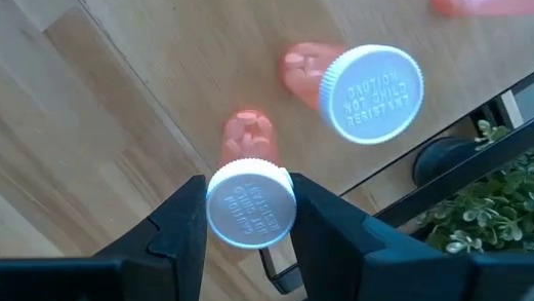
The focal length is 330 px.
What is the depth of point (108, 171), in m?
0.31
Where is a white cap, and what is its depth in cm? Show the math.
Position in the image: (249, 197)
Opposite edges: (251, 158), (251, 248)
Size in the image = 248 − 158 = 90 px
Actual size ≈ 2.7 cm
Distance = focal length × actual size / size in the image = 330 × 2.7 / 90 = 9.9 cm
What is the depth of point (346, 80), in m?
0.08
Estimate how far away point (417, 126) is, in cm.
15.8
